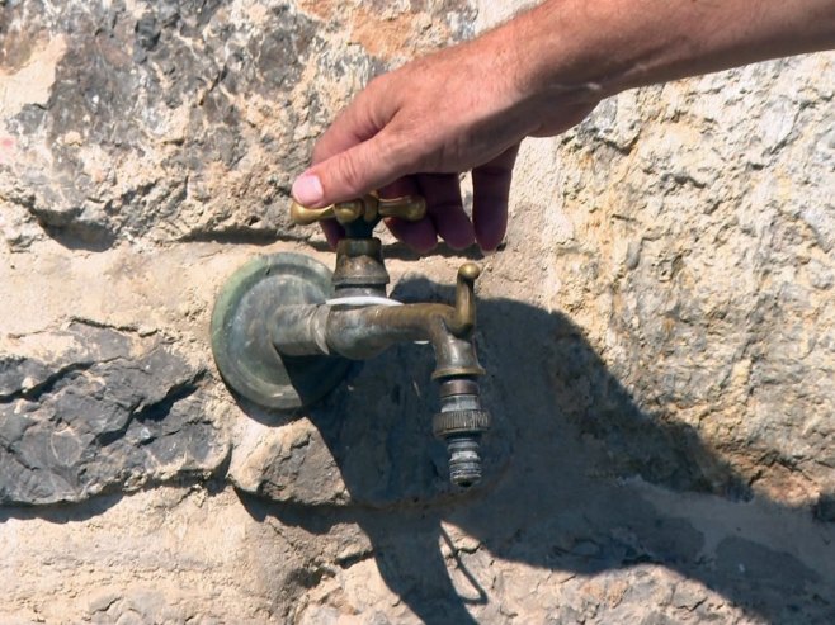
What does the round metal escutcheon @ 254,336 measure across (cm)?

Approximately 7.9 centimetres.

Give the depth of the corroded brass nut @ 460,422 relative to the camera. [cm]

The corroded brass nut @ 460,422 sits about 95.2 centimetres away.

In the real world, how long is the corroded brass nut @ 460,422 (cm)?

Roughly 2.7 centimetres at its longest.

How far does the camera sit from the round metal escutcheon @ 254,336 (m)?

Approximately 1.078 metres.

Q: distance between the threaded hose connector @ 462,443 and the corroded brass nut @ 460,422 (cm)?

1.1 centimetres or so.

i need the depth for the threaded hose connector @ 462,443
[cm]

I'd estimate 95.8 centimetres.

